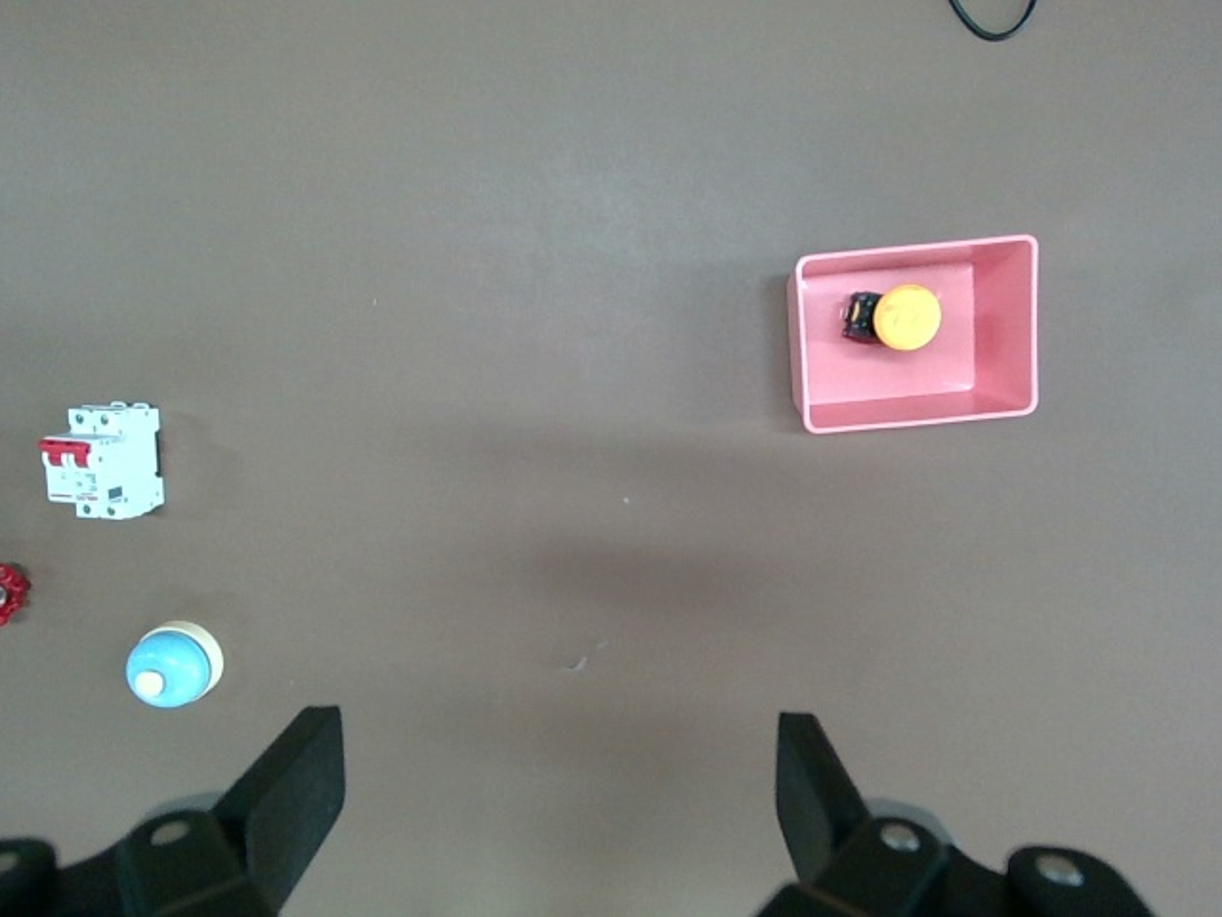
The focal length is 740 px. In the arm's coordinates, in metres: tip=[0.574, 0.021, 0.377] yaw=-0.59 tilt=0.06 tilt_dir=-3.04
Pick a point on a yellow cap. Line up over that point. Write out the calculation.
Yellow cap: at (905, 314)
Going straight down, the gripper lands at: (618, 464)
Gap right in the image ≈ 0.175 m
Gap up in the image ≈ 0.102 m
Image right, in the arm's axes = (cos(yaw), sin(yaw)) = (cos(-0.59), sin(-0.59)) = (0.831, -0.556)
Image up, in the arm's axes = (-sin(yaw), cos(yaw)) = (0.556, 0.831)
Move = gap right * image right + gap up * image up = 0.175 * (0.831, -0.556) + 0.102 * (0.556, 0.831) = (0.202, -0.013) m
Goal = tip + move = (0.574, 0.021) + (0.202, -0.013) = (0.776, 0.008) m
Distance to move = sqrt(0.202^2 + (-0.013)^2) = 0.202 m
Lined up already (within 0.02 m)? 0.202 >= 0.02, so no
